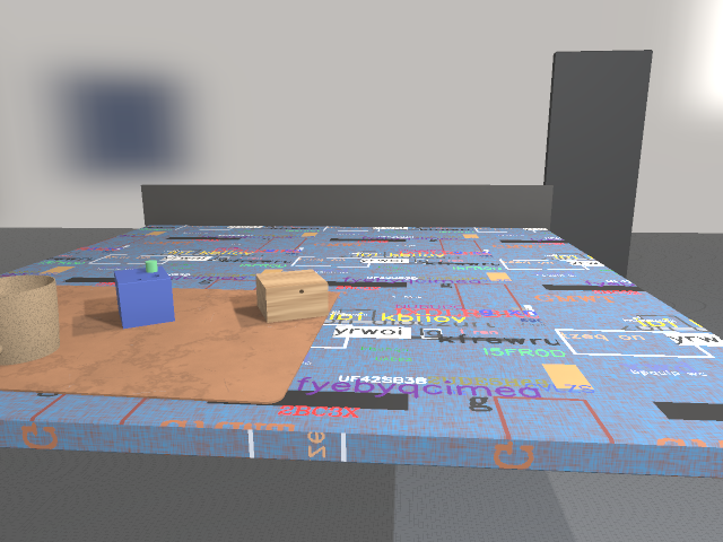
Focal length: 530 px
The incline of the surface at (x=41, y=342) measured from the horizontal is 85°.
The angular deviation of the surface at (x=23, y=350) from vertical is 6°.
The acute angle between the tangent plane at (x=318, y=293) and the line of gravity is 0°.
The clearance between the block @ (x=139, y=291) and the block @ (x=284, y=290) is 10.3 centimetres.
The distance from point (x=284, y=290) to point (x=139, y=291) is 16.5 centimetres.
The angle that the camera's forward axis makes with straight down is 76°.
